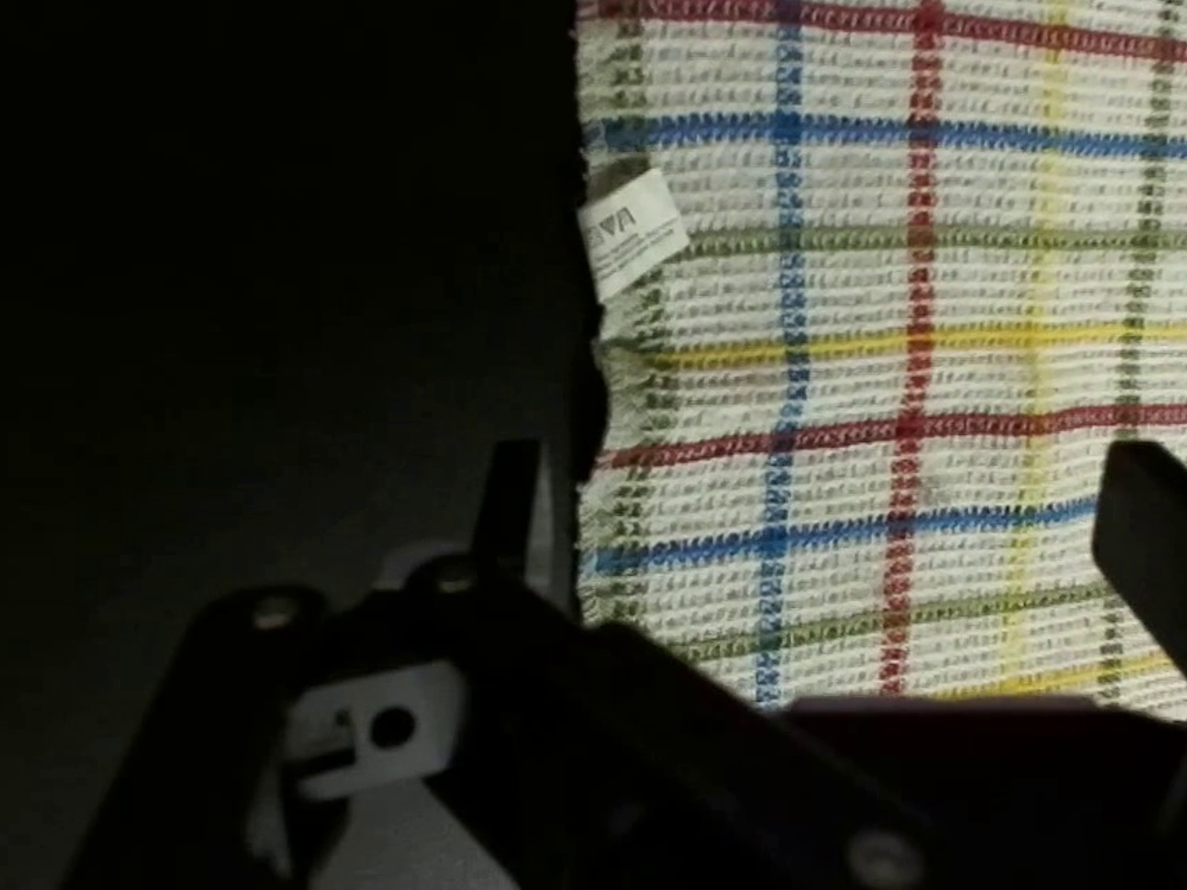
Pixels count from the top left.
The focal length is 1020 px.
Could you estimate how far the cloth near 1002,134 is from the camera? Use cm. Looks like 29.0 cm.
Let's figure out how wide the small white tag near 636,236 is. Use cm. Something like 2.6 cm.
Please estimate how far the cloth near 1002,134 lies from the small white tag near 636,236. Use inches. About 4.6 in.
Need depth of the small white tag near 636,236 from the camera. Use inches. About 9.9 in from the camera.
